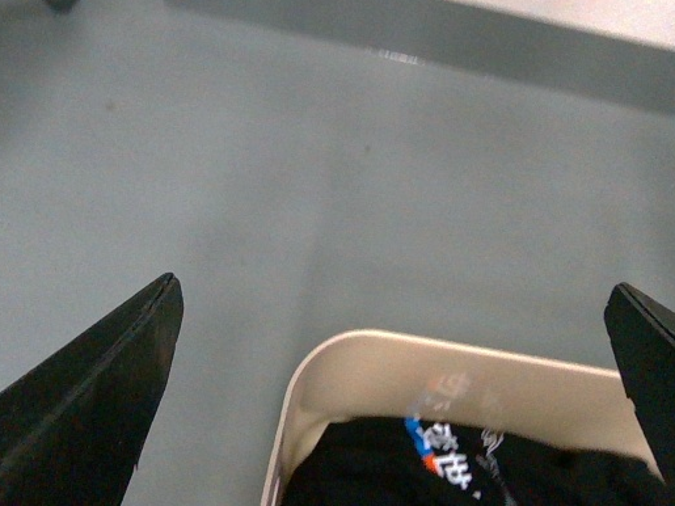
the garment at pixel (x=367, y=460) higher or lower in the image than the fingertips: lower
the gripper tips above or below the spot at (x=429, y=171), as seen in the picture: below
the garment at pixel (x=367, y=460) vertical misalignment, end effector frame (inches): down by 13.0
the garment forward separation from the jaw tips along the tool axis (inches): 7.2
